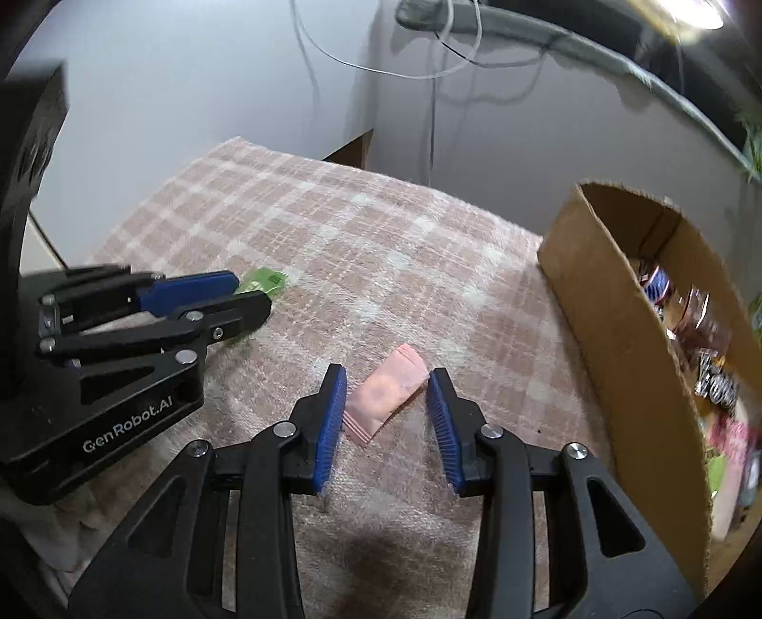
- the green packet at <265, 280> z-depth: 6.0 inches
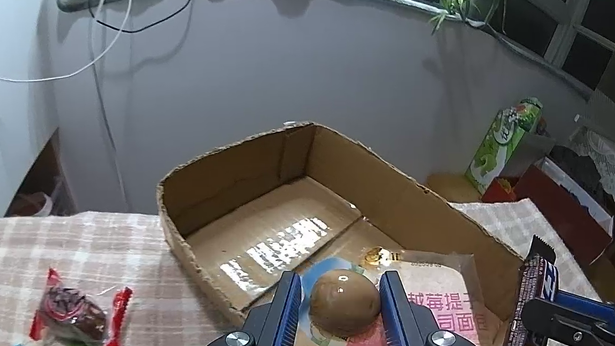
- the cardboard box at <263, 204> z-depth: 10.7 inches
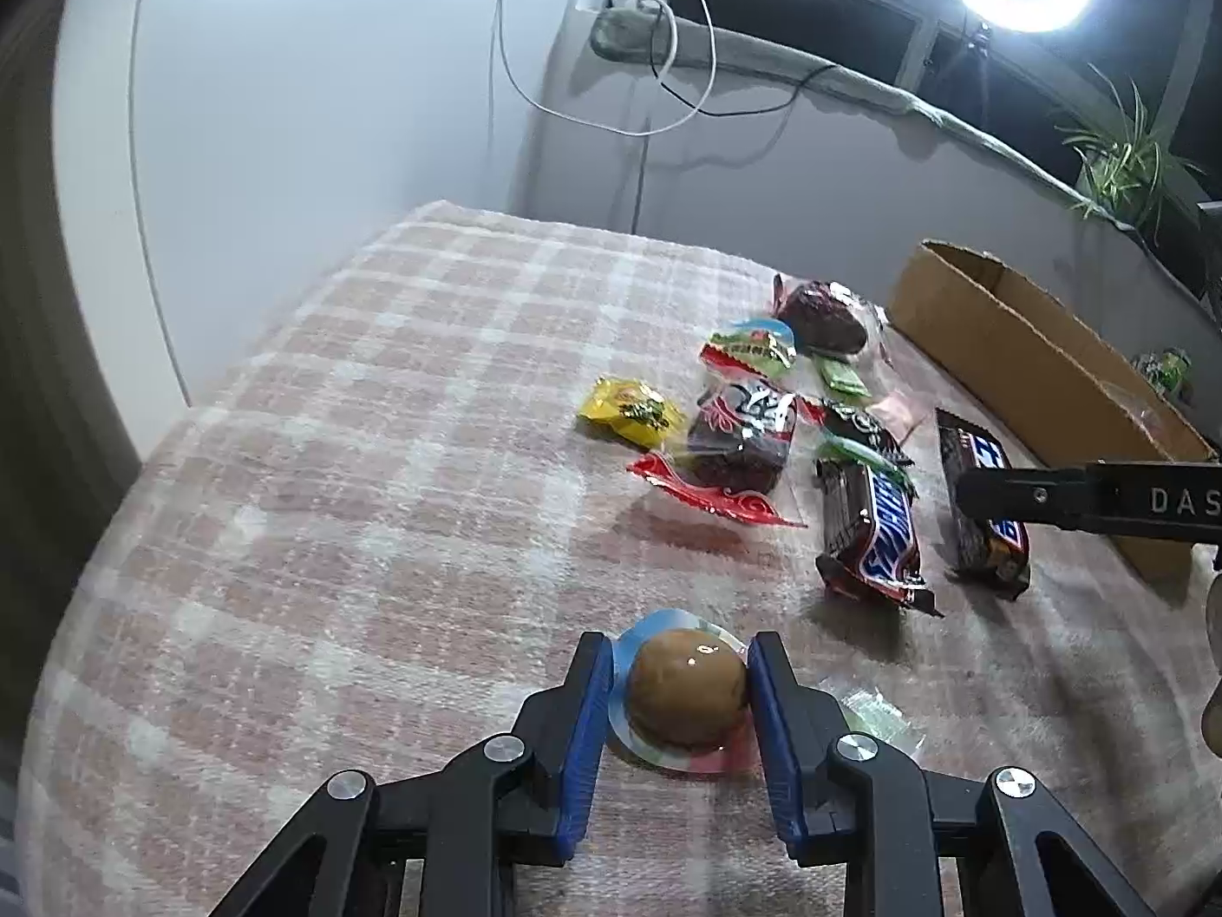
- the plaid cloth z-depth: 5.3 inches
